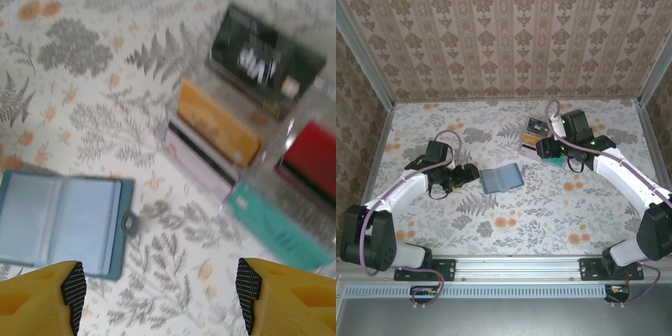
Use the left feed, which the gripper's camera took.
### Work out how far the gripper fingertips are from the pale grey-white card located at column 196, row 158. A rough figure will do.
Looks like 17 cm.

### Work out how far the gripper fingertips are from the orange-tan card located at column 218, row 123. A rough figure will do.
Looks like 16 cm.

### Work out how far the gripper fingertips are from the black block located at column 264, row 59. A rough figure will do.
Looks like 18 cm.

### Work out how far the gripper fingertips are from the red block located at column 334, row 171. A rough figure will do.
Looks like 15 cm.

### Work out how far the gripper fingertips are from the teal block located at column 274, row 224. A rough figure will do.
Looks like 16 cm.

